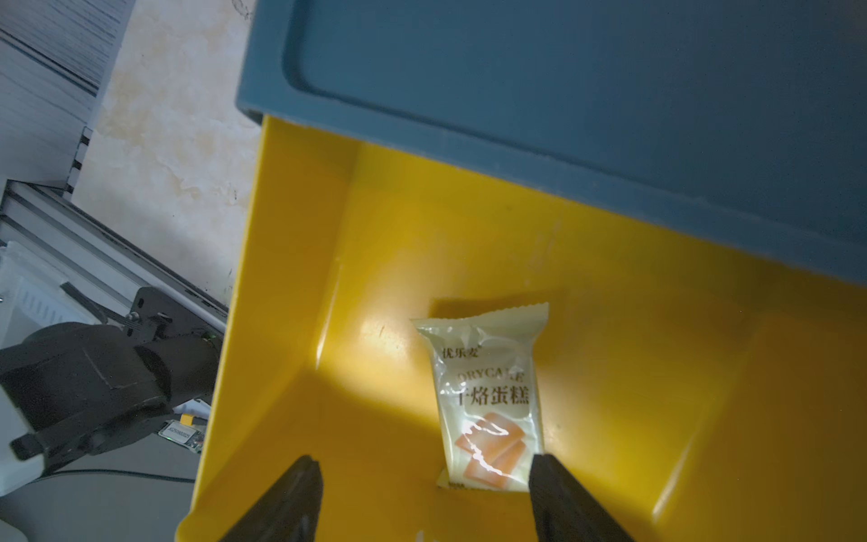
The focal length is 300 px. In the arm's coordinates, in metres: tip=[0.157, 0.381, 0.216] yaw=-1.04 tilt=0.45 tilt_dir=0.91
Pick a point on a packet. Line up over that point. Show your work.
Packet: at (480, 348)
Spot straight below the gripper: (455, 401)
Offset right in the picture ≈ 0.010 m
Offset up in the picture ≈ 0.022 m
Picture right, in the arm's axes = (cos(yaw), sin(yaw)) = (cos(-1.04), sin(-1.04)) = (0.506, -0.862)
Picture up, in the arm's axes = (-sin(yaw), cos(yaw)) = (0.862, 0.506)
Move = offset right · picture right + offset up · picture up = 0.010 · (0.506, -0.862) + 0.022 · (0.862, 0.506) = (0.024, 0.003) m
Goal = tip + move = (0.157, 0.381) + (0.024, 0.003) = (0.181, 0.384) m
Distance to move = √(0.024² + 0.003²) = 0.024 m
Lined up before moving (within 0.02 m)? 0.024 ≥ 0.02, so no
